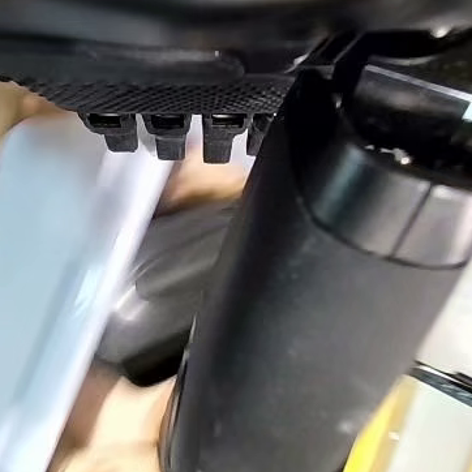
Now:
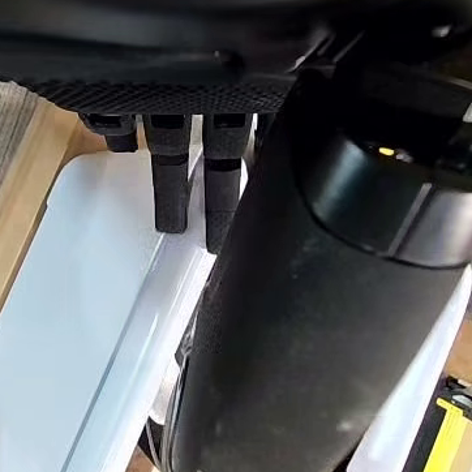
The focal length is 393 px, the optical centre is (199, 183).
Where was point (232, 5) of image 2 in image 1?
on the gripper
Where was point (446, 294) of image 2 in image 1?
on the gripper
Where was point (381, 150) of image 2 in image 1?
on the gripper
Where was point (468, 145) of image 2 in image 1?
on the gripper
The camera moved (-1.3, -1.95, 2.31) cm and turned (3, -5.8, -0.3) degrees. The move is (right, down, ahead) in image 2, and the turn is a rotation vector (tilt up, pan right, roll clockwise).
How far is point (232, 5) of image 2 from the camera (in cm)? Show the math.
Match in image 1: it moves with the camera, so can't triangulate
Estimated depth ≈ 5.1 cm
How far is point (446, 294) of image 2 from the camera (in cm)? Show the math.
Match in image 1: it moves with the camera, so can't triangulate
Estimated depth ≈ 6.5 cm
